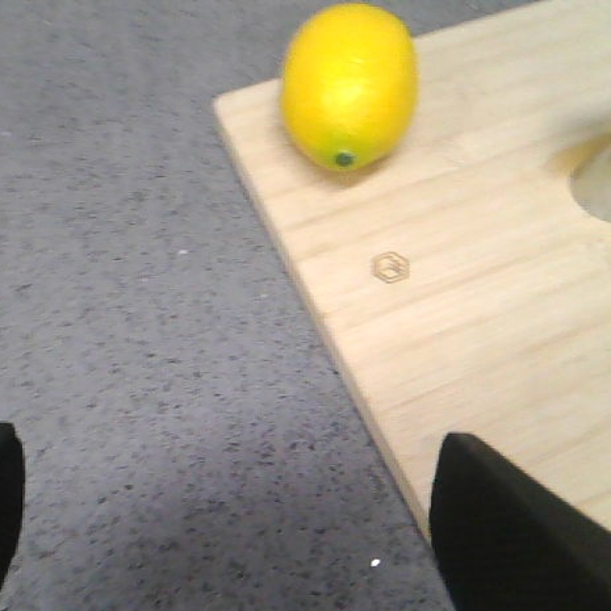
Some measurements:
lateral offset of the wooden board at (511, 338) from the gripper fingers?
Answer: Right: 12.4 cm
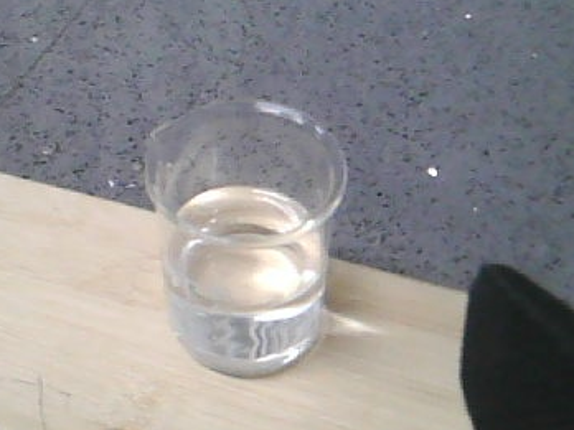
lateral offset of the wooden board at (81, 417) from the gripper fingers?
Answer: Left: 3.3 cm
